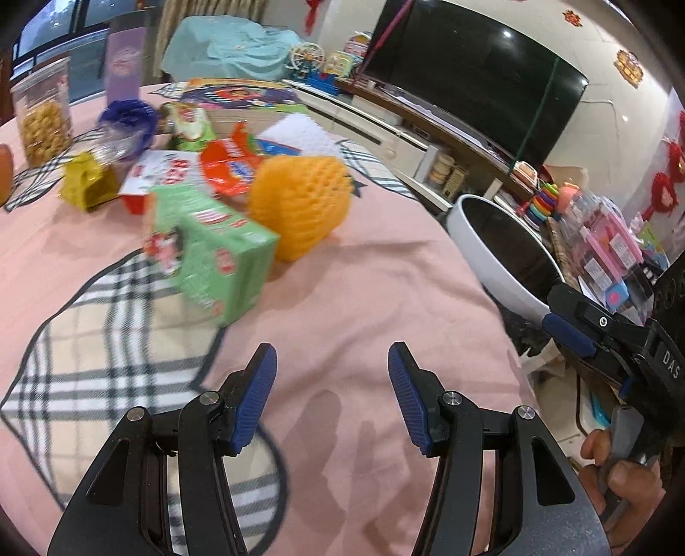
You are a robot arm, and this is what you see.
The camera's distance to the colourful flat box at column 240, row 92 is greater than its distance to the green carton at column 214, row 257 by 0.173 meters.
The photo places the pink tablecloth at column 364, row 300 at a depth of 0.184 meters.
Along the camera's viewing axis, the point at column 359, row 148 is 0.369 meters out.
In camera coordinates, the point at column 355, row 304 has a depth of 0.179 meters.
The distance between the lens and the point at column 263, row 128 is 0.284 meters.
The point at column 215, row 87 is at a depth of 0.290 meters.
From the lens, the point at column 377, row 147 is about 1.319 meters away.
